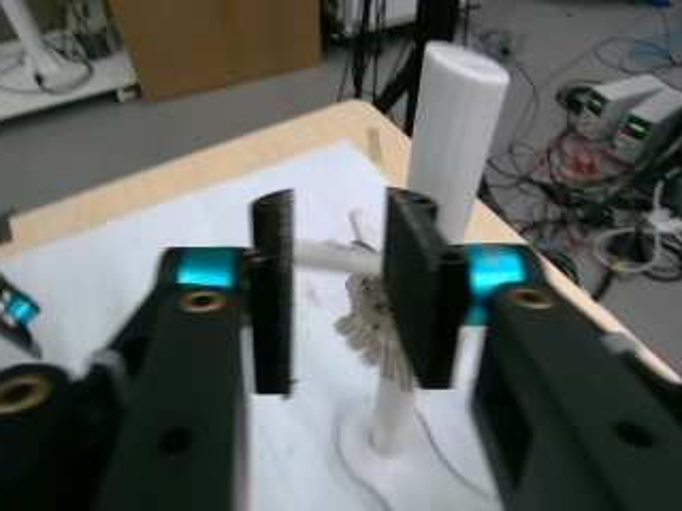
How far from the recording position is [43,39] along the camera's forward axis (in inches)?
66.35

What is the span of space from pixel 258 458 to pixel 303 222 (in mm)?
213

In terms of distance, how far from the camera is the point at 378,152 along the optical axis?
0.522m

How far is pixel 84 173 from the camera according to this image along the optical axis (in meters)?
1.477

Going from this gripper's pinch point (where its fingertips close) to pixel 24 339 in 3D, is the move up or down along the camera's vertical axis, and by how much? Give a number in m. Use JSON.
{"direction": "down", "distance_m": 0.039}

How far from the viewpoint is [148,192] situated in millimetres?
483

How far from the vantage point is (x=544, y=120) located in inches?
65.74

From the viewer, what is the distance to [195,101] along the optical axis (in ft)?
5.740

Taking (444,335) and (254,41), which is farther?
(254,41)

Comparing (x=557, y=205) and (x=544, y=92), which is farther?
(x=544, y=92)

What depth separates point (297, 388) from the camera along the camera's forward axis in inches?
12.79

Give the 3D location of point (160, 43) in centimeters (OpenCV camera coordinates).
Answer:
(-64.1, -75.5, 159.1)

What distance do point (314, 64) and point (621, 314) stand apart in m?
1.410

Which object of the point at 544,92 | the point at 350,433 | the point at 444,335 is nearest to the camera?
the point at 444,335

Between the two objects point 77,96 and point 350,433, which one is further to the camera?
point 77,96

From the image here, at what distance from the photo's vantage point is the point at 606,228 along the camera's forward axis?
1309 mm

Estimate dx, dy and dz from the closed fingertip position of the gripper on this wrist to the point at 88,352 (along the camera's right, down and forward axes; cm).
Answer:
(-19.5, 6.9, 23.0)

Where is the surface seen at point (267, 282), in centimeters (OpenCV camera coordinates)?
(-1.4, 0.5, 8.6)

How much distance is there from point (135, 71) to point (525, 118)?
55.48 inches

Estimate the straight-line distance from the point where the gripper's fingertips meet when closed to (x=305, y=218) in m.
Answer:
0.326

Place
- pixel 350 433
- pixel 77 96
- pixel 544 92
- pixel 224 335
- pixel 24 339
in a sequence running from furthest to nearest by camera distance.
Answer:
pixel 544 92 → pixel 77 96 → pixel 350 433 → pixel 24 339 → pixel 224 335

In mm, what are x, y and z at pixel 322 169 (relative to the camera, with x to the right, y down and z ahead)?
(-20, -89, 481)

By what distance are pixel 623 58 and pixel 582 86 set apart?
352 millimetres

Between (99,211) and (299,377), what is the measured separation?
29.3cm

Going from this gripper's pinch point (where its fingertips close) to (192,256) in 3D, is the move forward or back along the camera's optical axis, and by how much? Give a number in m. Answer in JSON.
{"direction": "back", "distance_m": 0.023}

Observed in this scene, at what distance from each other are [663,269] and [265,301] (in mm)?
1402

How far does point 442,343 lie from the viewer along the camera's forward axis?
0.294 feet
